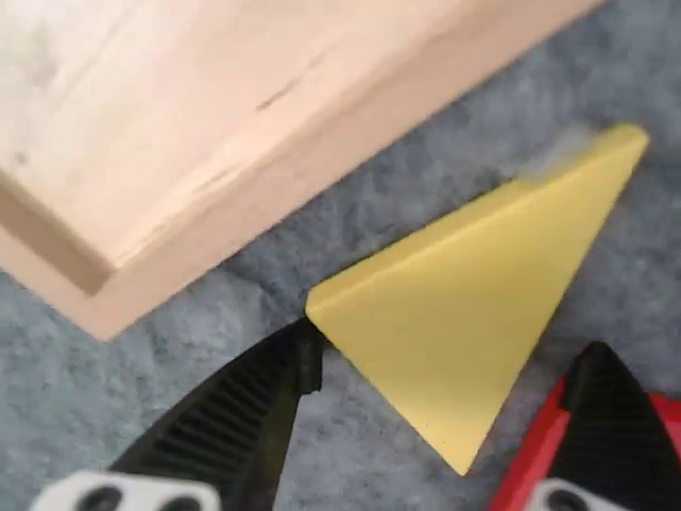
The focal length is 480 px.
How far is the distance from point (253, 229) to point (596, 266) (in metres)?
0.071

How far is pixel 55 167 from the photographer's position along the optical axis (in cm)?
9.6

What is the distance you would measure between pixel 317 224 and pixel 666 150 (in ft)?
0.217

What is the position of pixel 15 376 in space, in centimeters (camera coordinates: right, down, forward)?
(-8.8, 3.3, 13.1)

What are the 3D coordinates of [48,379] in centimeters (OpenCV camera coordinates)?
(-7.8, 3.3, 13.1)

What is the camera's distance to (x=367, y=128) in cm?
8.3

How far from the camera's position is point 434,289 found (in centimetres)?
10.1

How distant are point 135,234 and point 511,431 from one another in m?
0.106

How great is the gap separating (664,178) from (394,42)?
0.185ft

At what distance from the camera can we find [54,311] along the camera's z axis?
11.8 cm

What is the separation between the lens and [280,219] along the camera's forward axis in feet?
0.307

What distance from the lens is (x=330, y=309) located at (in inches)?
4.13

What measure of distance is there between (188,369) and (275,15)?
8.7 cm

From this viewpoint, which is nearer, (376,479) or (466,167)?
(466,167)

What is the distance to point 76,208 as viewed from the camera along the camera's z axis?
10.1 centimetres

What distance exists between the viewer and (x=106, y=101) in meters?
0.089

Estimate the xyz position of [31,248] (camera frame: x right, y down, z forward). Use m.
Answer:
(-0.065, -0.002, 0.102)

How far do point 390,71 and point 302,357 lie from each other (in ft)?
0.206

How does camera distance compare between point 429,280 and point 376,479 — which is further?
point 376,479

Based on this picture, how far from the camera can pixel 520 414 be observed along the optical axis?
127mm

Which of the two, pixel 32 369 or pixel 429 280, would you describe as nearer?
pixel 429 280
